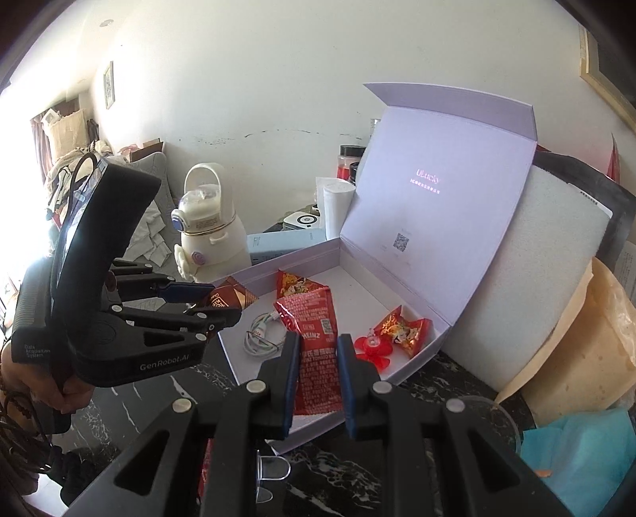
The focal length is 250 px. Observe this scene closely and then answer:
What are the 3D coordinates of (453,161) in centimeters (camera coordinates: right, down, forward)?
(15.2, -12.6, 21.9)

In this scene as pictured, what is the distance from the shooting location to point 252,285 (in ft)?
1.121

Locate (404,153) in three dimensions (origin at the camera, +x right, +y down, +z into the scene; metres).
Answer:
(0.113, -0.157, 0.271)

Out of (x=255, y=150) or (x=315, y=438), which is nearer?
(x=315, y=438)

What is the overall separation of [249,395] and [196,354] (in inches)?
2.85

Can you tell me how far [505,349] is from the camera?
0.204 meters

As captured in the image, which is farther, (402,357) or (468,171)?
(402,357)

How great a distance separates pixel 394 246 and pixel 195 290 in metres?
0.234

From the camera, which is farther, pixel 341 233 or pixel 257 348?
pixel 341 233

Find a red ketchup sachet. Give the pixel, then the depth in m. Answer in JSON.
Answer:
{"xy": [315, 338], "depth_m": 0.120}

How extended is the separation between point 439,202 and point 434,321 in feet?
0.443

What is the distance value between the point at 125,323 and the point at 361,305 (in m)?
0.292

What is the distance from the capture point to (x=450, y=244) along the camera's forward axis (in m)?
0.234

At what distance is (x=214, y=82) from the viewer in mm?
539

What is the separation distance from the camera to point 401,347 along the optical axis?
0.272m

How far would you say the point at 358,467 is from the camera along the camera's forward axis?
17.9 cm

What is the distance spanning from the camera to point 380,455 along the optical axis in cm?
18.7

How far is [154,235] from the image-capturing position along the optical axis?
771 mm

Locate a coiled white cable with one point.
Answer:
[260, 333]
